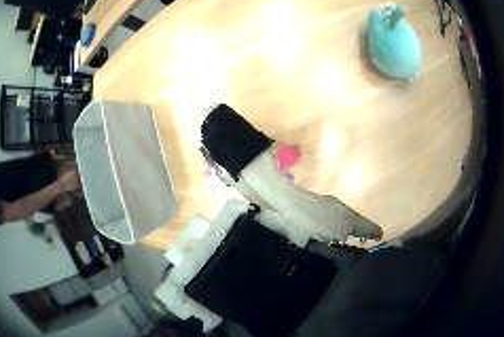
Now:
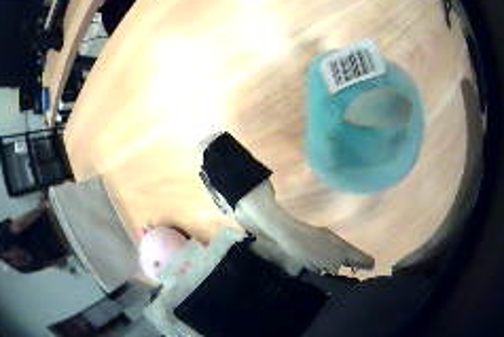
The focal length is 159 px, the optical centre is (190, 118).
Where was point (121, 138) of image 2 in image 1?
[202, 58]
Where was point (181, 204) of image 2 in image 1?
[267, 114]
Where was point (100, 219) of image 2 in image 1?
[145, 147]
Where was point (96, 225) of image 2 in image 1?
[139, 152]
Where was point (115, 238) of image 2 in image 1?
[155, 173]
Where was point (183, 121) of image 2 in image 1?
[283, 40]
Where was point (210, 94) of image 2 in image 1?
[307, 24]
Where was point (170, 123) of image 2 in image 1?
[270, 41]
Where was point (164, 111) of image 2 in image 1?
[265, 32]
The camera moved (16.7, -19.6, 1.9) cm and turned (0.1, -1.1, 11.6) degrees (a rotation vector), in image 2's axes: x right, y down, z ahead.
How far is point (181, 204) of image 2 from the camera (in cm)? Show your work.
In image 1: (267, 114)
Lens distortion: too large to triangulate
Depth ≈ 27.0 cm
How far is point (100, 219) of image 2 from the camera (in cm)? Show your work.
In image 1: (145, 147)
Lens distortion: too large to triangulate
Depth ≈ 36.9 cm
